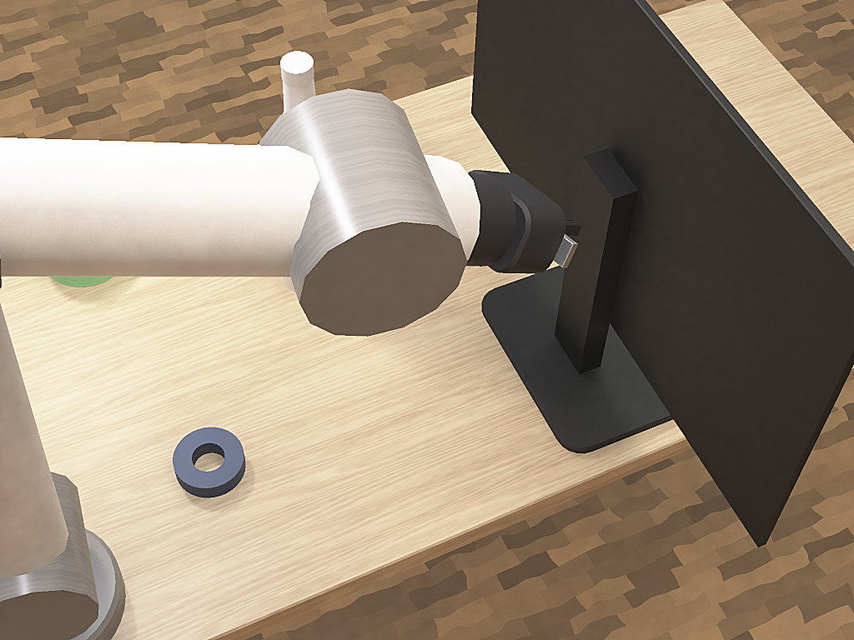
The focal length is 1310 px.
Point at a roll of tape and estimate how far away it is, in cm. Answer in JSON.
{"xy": [215, 477], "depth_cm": 126.0}
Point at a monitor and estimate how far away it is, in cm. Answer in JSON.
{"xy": [661, 251], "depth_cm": 113.9}
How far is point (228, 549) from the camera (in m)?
1.236
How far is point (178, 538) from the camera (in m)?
1.242
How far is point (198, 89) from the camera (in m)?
2.614
